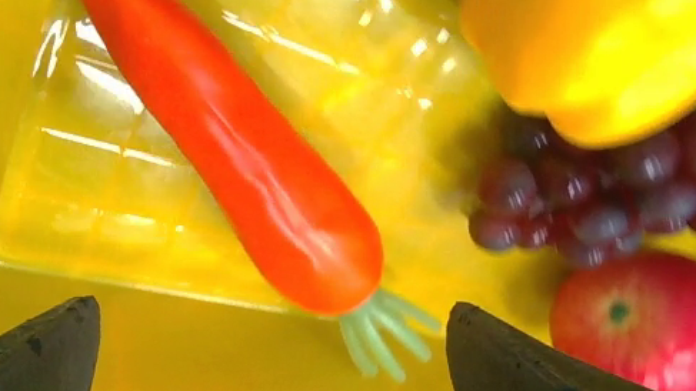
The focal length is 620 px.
The food at (649, 318) lies roughly 18.0 centimeters from the fingertips.
